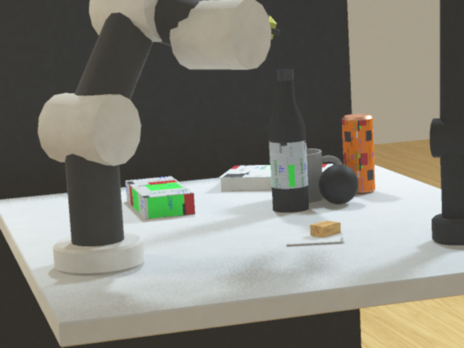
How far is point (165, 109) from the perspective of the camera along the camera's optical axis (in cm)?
257.9

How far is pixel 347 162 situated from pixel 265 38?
49.7 cm

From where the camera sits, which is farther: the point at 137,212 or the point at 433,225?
the point at 137,212

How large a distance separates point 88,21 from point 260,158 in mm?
446

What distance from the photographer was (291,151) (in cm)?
210.7

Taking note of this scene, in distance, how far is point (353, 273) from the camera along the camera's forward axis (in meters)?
1.696

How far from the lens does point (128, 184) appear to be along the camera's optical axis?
227.3 centimetres

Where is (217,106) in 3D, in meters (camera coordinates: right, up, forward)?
(-0.030, 0.134, 2.606)

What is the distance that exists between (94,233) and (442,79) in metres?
0.528

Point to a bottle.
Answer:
(288, 148)

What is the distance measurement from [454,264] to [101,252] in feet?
1.551

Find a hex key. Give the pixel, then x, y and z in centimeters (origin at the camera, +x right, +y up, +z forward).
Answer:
(317, 243), at (12.3, -10.1, 187.5)

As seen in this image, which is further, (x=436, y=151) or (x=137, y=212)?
(x=137, y=212)

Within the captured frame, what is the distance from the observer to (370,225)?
1992mm

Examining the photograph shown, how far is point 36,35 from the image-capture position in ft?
8.176

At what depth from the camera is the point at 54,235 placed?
6.727 ft

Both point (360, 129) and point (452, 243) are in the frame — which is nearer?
point (452, 243)

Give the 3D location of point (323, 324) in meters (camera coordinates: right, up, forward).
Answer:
(0.192, -0.316, 2.734)

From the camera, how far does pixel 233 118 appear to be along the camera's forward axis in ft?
8.590
